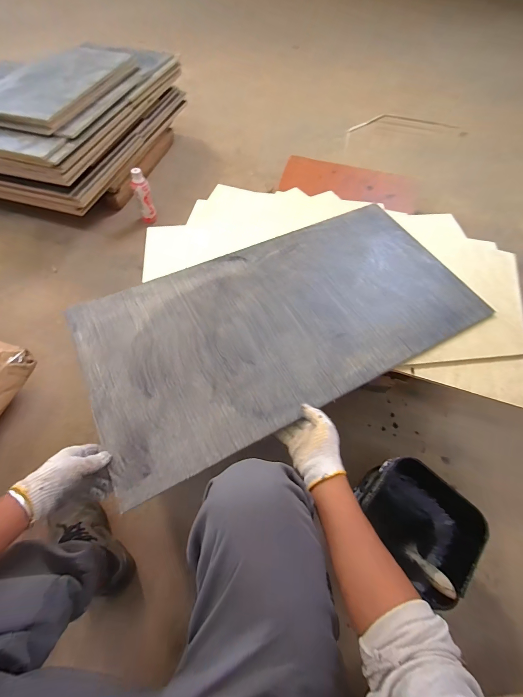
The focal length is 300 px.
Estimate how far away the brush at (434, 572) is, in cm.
60.7
